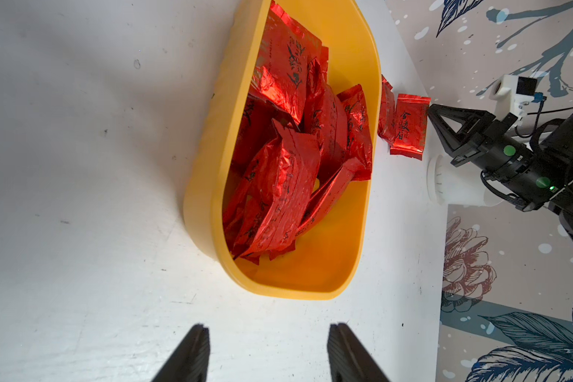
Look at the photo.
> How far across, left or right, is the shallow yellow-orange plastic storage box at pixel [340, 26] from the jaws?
Maybe 6.6 centimeters to the right.
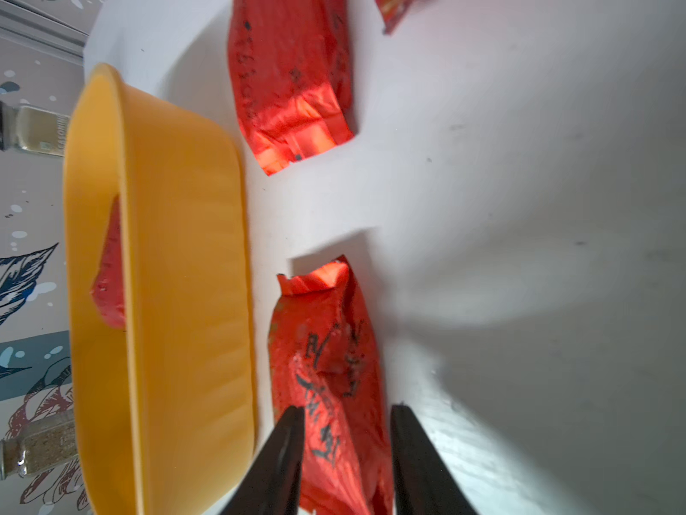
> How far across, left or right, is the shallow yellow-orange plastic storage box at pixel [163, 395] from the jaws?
Maybe 7.9 centimeters to the left.
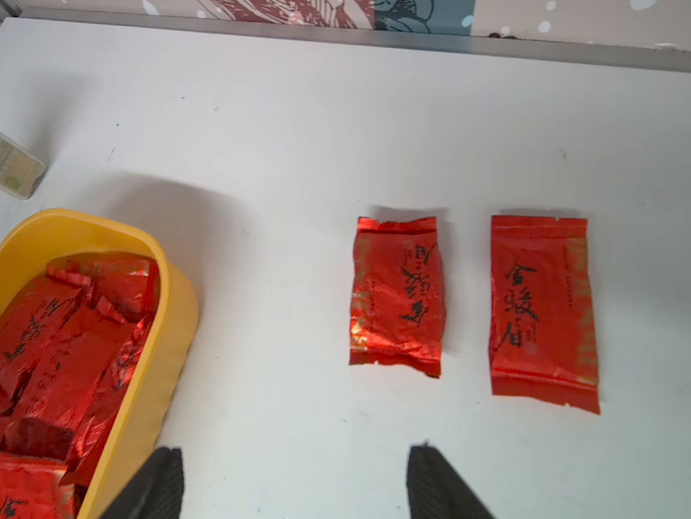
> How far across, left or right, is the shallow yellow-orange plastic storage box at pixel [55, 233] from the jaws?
Maybe 18.3 centimeters to the left.
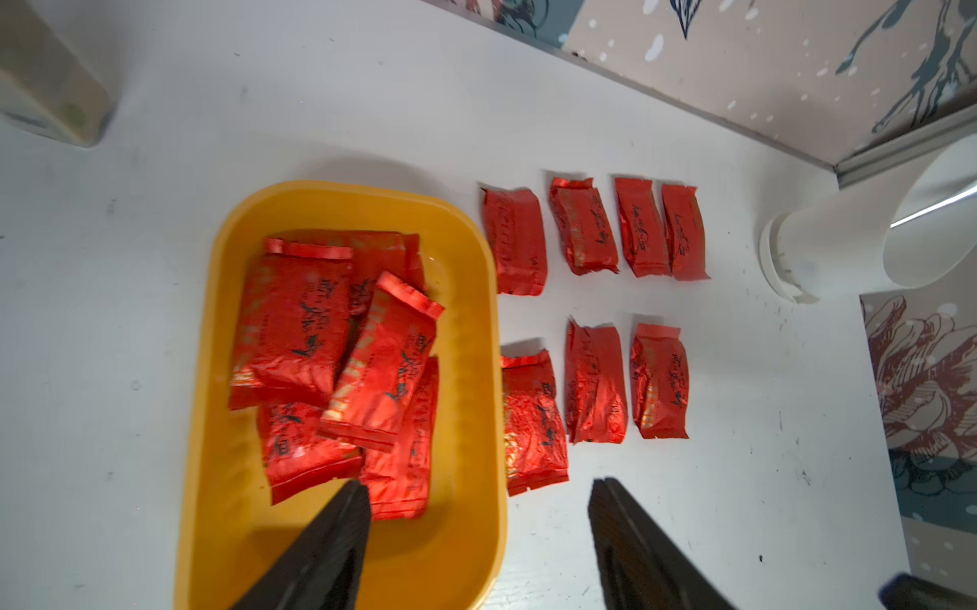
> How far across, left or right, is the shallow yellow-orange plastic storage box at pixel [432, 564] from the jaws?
Maybe 3.3 centimeters to the left.
